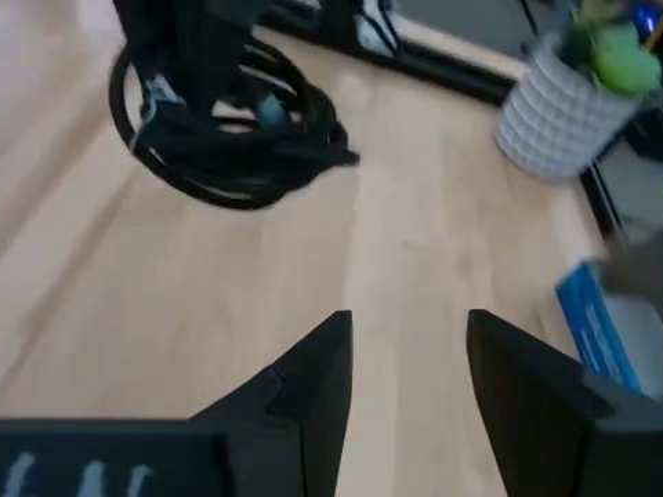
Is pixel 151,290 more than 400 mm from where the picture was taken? Nope.
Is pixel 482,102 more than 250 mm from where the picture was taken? Yep.
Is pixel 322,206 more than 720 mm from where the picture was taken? Nope.
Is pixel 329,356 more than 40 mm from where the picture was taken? Yep.
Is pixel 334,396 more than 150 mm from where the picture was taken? Nope.
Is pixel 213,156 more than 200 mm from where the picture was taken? Nope.
